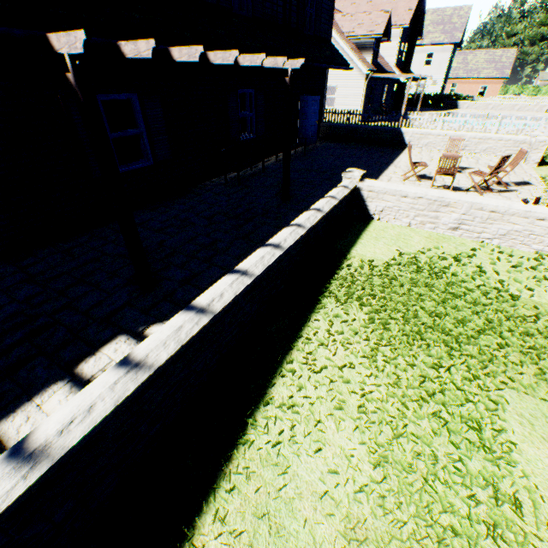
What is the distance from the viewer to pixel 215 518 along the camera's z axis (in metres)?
2.40

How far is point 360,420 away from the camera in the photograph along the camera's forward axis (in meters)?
3.00

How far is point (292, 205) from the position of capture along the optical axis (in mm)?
7602

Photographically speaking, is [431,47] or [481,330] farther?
[431,47]

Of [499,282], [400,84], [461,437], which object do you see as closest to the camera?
[461,437]

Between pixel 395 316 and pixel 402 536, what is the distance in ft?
8.23

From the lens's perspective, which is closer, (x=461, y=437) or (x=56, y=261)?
(x=461, y=437)

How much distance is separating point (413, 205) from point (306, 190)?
11.0ft

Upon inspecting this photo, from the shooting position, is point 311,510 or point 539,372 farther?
point 539,372

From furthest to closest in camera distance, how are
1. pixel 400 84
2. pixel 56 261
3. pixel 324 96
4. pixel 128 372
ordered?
pixel 400 84, pixel 324 96, pixel 56 261, pixel 128 372

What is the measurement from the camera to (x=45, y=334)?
12.2ft

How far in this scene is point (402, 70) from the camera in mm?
28531

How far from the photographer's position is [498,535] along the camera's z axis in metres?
2.26

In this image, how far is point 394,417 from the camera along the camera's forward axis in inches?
117

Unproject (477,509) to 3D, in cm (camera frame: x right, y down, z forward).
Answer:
(179, 207, 242)

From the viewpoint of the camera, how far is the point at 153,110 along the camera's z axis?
273 inches

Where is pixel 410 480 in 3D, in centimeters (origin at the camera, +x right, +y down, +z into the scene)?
(129, 195, 259)

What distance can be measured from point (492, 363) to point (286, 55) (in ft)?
34.1

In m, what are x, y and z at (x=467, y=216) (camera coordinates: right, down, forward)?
(4.18, -1.25, 5.91)

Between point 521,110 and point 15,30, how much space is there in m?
44.1

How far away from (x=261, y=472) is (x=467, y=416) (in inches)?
89.1

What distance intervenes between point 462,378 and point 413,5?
3558 cm

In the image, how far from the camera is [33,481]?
1.71 meters
